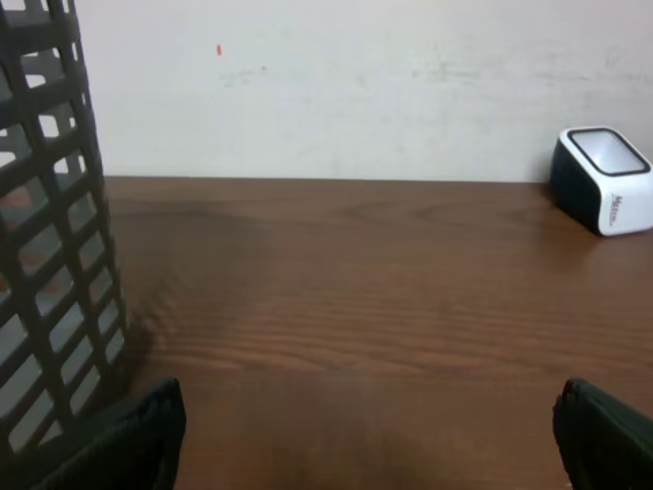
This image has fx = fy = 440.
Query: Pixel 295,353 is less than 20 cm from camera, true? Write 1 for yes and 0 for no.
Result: 0
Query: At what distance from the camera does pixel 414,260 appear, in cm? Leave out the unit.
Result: 44.3
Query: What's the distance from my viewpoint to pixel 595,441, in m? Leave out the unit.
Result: 0.076
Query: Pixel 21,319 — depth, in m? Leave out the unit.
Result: 0.201
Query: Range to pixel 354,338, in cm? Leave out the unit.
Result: 35.2
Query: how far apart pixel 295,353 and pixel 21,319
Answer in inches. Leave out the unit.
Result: 7.3
